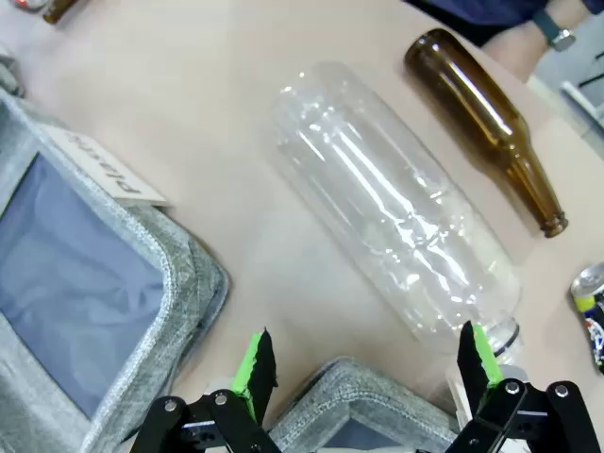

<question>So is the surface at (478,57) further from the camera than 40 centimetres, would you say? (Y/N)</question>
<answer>N</answer>
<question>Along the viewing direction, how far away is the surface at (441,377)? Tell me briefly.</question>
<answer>23.0 centimetres.</answer>
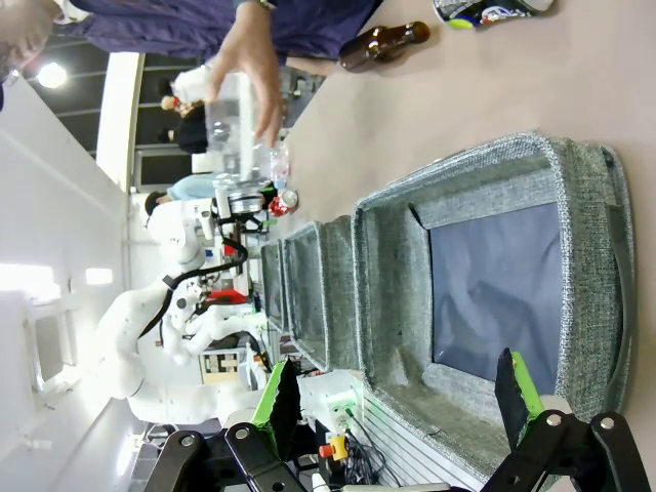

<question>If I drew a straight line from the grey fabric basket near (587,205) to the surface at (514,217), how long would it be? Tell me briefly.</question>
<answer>Somewhere around 11.6 centimetres.</answer>
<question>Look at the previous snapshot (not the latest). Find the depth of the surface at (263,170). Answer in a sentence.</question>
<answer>It's 25.7 centimetres away.</answer>
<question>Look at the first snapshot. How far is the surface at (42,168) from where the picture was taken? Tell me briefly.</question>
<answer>26.0 centimetres from the camera.</answer>
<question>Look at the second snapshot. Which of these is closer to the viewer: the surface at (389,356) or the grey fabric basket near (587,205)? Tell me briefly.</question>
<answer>The grey fabric basket near (587,205), it seems.</answer>
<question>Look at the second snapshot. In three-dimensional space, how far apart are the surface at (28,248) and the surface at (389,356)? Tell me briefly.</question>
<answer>approx 308.3 centimetres</answer>
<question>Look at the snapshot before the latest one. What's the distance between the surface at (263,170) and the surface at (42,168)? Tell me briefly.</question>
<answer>About 21.6 centimetres apart.</answer>
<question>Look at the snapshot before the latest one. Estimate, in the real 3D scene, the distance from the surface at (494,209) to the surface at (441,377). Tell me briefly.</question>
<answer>13.9 centimetres or so.</answer>
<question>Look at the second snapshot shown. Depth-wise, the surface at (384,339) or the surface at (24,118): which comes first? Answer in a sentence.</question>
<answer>It looks like the surface at (384,339) is nearer.</answer>
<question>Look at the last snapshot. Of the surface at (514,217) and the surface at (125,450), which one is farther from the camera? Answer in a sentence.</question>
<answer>That would be the surface at (125,450).</answer>
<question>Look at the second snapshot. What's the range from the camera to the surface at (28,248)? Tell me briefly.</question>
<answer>Roughly 232.7 centimetres.</answer>
